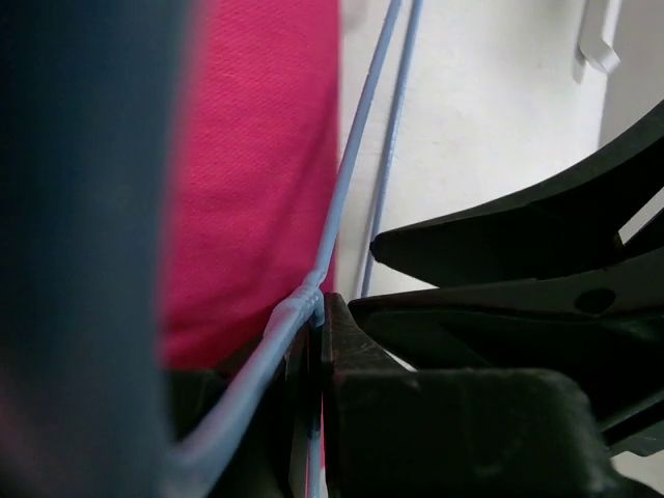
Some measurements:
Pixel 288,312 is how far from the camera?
~0.117 meters
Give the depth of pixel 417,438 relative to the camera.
~0.031 meters
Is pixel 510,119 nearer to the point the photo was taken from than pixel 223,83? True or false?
False
